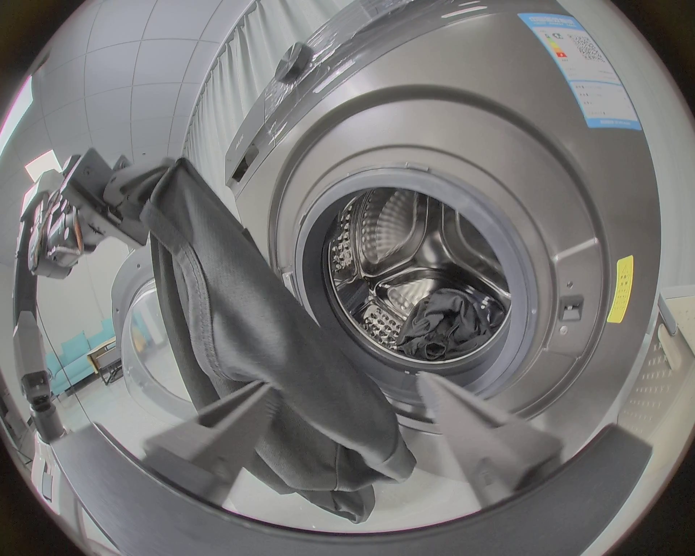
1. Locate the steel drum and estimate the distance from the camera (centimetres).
(406, 246), 48 cm
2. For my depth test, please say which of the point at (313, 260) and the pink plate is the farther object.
I can't answer that: there isn't a pink plate in the photo.
